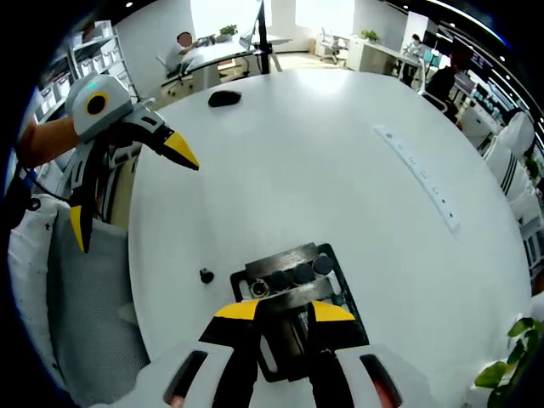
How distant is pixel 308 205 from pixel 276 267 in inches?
4.63

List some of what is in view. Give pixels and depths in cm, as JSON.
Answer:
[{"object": "vials", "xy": [299, 274], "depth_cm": 15.9}]

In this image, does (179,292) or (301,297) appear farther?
(179,292)

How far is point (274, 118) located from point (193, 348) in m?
0.424

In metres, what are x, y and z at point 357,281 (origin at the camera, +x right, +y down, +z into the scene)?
(0.101, 0.084, 0.213)

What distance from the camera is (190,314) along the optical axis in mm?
195

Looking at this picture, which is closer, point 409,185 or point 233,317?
point 233,317

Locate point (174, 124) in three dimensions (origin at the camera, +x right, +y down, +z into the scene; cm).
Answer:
(-29.8, -26.2, 39.2)

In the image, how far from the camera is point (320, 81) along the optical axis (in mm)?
489

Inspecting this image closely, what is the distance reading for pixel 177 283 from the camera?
213 mm

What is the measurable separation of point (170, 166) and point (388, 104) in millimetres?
660

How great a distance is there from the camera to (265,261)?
0.610ft

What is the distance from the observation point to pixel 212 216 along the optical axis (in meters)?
0.260

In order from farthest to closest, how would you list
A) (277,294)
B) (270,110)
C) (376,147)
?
(270,110)
(376,147)
(277,294)

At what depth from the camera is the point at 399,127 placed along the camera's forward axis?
0.372m

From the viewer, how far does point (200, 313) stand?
197mm

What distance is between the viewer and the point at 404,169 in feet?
0.990

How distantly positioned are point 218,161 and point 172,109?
385 millimetres
